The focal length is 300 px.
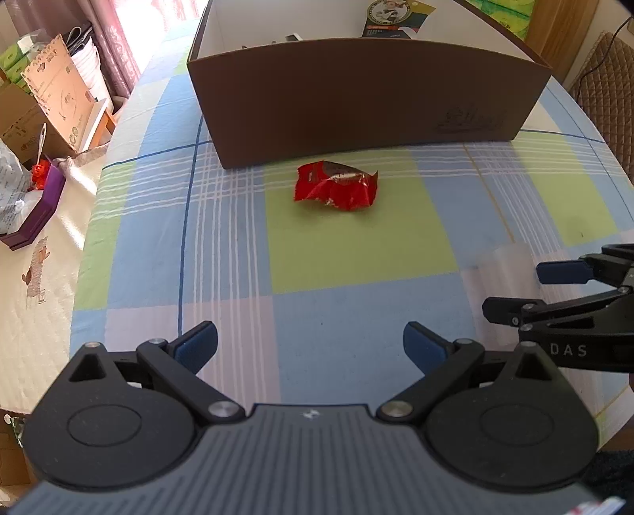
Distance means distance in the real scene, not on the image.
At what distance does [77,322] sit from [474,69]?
413mm

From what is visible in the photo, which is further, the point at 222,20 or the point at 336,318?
the point at 222,20

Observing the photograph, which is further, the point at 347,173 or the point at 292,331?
the point at 347,173

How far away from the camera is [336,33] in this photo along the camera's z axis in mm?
354

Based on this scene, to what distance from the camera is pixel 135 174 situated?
0.882 ft

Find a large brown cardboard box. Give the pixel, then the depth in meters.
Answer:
[368, 103], 0.218 meters

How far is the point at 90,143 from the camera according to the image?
0.81m

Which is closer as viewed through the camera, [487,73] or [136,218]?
[487,73]

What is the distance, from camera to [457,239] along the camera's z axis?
8.97 inches

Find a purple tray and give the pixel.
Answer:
(38,214)

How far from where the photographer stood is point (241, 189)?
25.5 centimetres

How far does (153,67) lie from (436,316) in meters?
0.53

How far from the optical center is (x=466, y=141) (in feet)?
0.92

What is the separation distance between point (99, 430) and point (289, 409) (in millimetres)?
45

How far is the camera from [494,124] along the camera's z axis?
0.832 ft

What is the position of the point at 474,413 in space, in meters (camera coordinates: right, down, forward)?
(0.037, 0.037, 0.052)

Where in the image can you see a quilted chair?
[610, 91]

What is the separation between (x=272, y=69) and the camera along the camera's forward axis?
17.4cm

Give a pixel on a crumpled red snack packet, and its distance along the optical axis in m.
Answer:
(336, 185), 0.223 m

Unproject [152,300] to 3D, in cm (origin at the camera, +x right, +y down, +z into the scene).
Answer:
(-12.6, 3.8, 20.9)

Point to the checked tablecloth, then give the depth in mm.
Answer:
[356,258], 223 mm

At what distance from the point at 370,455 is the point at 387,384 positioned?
0.483 ft
